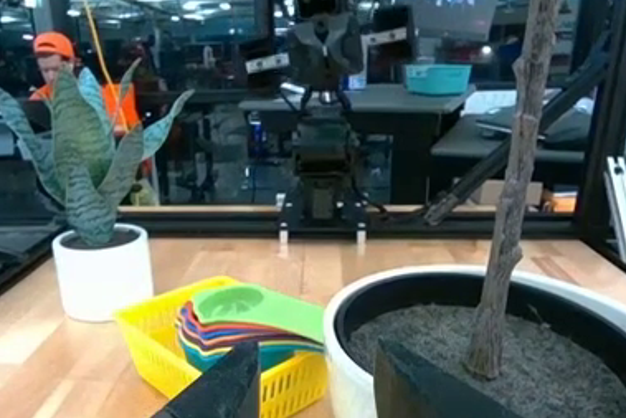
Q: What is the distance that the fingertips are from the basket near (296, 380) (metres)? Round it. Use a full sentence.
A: The gap between the jaw tips and the basket near (296, 380) is about 0.26 m.
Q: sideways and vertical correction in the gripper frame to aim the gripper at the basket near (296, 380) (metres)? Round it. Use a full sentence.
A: Aligning the claw with the basket near (296, 380) in the gripper's frame takes 0.01 m to the right and 0.14 m down.
